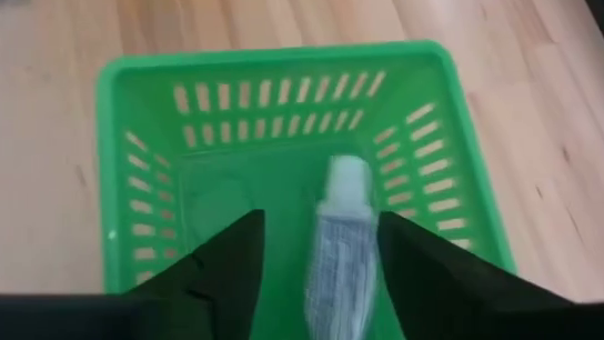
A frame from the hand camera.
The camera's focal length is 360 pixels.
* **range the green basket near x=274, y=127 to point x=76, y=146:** 8.3 cm.
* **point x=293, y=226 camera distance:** 15.3 cm.
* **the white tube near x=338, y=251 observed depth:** 13.1 cm.
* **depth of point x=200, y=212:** 14.7 cm.
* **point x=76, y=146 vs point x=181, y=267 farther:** Point x=76, y=146.
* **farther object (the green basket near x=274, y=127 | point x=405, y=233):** The green basket near x=274, y=127.
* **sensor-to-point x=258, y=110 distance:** 13.1 cm.
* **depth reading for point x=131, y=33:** 16.2 cm.
